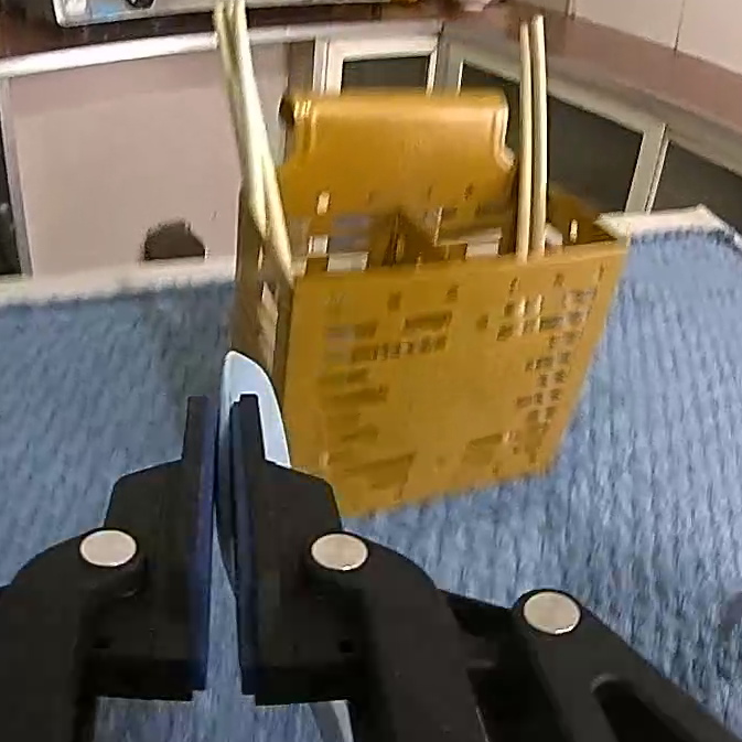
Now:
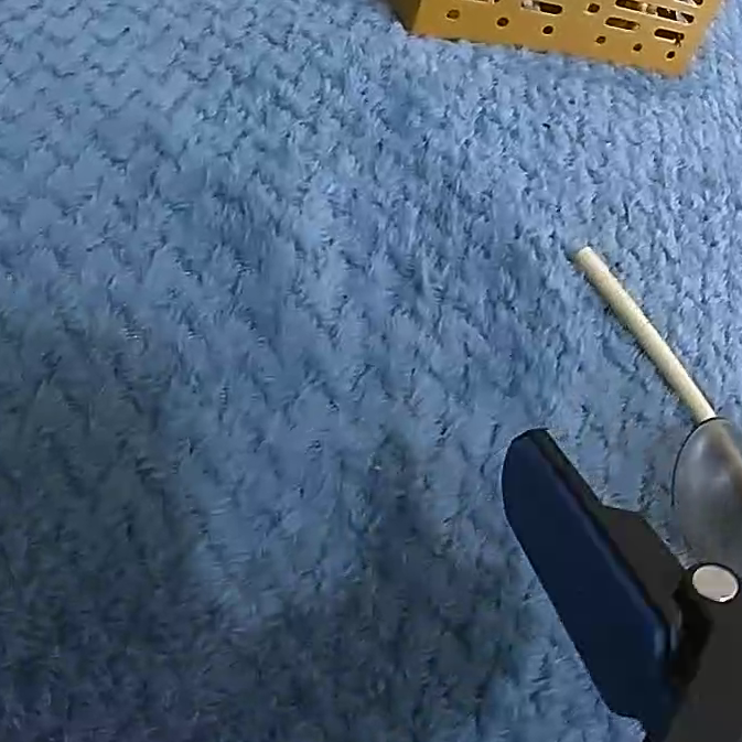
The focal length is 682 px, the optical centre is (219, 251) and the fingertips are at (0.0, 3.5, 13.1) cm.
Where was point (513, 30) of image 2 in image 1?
[365, 502]
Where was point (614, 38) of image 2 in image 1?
[469, 470]
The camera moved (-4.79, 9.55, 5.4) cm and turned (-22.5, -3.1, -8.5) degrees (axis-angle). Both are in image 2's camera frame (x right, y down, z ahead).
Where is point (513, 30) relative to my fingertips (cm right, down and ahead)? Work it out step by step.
Match in image 1: (365, 502)
Lens distortion: too large to triangulate
Depth ~ 25.1 cm
Right of the camera ~ 12.1 cm
Down from the camera ~ -9.1 cm
From the fingertips = (right, down, depth) - fingertips = (12.1, -9.1, 25.1) - (0.0, 3.5, 13.1) = (12.1, -12.6, 12.0) cm
Would the fingertips close on that exact spot? no
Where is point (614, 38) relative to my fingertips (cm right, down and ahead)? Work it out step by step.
Match in image 1: (469, 470)
Lens distortion: too large to triangulate
Depth ~ 25.2 cm
Right of the camera ~ 17.3 cm
Down from the camera ~ -9.3 cm
From the fingertips = (right, down, depth) - fingertips = (17.3, -9.3, 25.2) - (0.0, 3.5, 13.1) = (17.3, -12.8, 12.1) cm
Would the fingertips close on that exact spot? no
